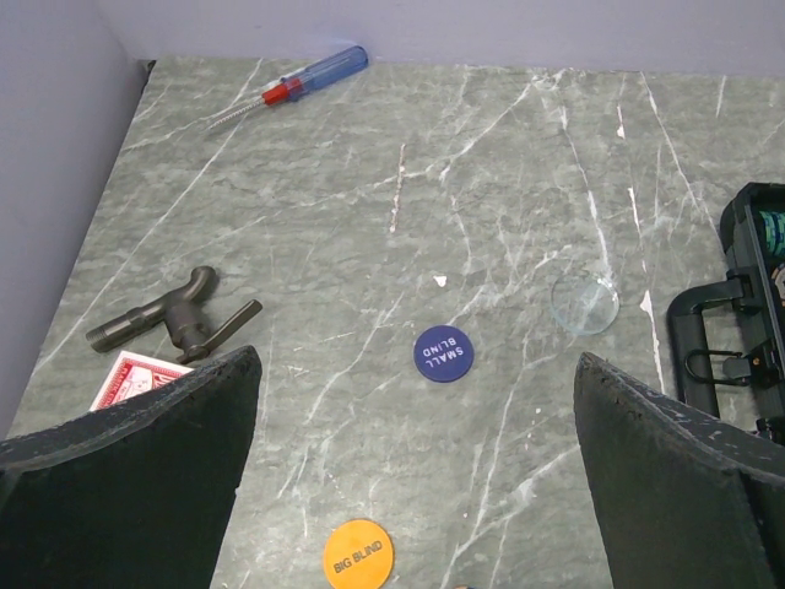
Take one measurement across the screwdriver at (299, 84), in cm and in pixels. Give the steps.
Physical size ≈ 18.3 cm
Opposite edges: (208, 127), (366, 54)
Apparent size = sqrt((366 - 208)^2 + (127 - 54)^2) = 174 px
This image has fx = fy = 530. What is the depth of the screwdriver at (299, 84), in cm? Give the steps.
Depth = focal length * physical size / apparent size = 530 * 18.3 / 174 = 55.7 cm
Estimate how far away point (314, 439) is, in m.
0.399
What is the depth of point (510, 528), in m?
0.373
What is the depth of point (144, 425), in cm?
9.0
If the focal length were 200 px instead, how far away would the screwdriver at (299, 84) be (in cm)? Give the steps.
Depth = focal length * physical size / apparent size = 200 * 18.3 / 174 = 21.0 cm
